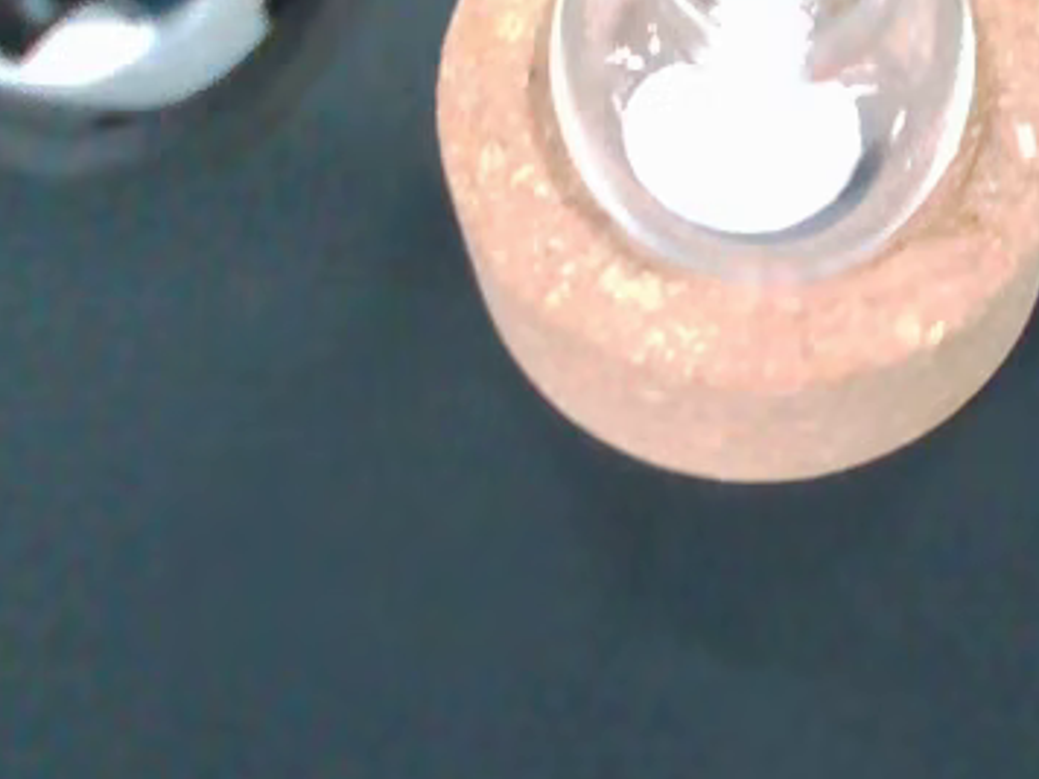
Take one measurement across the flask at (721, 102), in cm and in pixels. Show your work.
Actual size ≈ 4.9 cm
Edge pixels: (553, 102), (970, 102)
Size in pixels = 970 - 553 = 417 px
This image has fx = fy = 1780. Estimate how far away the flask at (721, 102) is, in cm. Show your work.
Depth = focal length * actual size / size in pixels = 1780 * 4.9 / 417 = 20.9 cm
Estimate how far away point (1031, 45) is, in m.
0.217
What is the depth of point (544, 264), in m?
0.210
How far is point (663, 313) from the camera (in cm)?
20.8
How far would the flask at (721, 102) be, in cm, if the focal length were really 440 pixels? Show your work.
Depth = focal length * actual size / size in pixels = 440 * 4.9 / 417 = 5.2 cm
